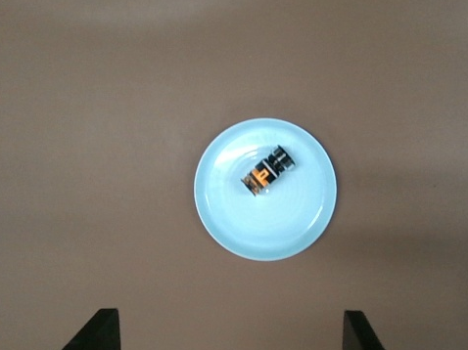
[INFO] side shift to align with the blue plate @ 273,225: 3.4 cm right
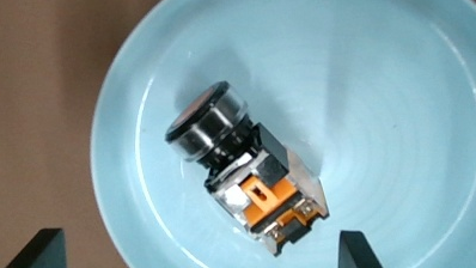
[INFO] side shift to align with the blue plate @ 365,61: 6.7 cm right
